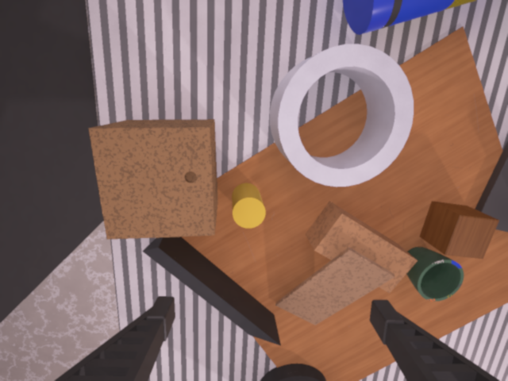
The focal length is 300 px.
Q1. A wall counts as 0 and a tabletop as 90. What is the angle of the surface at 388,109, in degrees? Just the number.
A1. 0

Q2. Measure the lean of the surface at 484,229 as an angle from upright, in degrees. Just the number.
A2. 90

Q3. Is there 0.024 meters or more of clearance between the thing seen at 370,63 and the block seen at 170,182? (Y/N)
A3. Y

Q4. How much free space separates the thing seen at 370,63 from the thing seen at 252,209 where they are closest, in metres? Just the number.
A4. 0.039

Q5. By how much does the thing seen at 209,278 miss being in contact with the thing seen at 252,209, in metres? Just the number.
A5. 0.061

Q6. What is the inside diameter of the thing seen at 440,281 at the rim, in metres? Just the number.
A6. 0.040

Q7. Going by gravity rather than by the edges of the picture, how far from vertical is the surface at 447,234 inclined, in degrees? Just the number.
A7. 0

